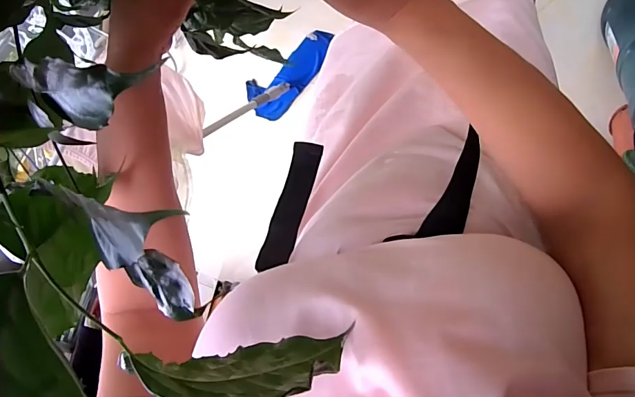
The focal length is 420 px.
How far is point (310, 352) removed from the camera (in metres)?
0.182

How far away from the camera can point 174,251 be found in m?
0.305

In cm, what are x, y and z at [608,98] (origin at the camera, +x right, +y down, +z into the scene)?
(78.6, -26.6, 92.7)

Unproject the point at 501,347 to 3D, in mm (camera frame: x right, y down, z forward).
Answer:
(73, 62, 153)

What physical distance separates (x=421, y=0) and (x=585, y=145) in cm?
15.3

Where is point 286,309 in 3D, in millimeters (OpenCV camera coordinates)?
(-16, 57, 211)

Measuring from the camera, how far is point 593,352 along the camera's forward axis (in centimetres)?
17.7

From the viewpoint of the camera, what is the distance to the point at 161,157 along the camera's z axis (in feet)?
0.918

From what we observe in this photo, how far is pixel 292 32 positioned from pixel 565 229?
103.7 cm

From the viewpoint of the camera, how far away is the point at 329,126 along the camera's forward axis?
514mm

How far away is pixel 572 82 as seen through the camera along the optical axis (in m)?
0.954

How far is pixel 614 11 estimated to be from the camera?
743 mm

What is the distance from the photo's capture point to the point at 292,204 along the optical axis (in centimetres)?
41.7

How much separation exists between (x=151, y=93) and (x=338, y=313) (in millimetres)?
185

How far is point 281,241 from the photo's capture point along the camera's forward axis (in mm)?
397
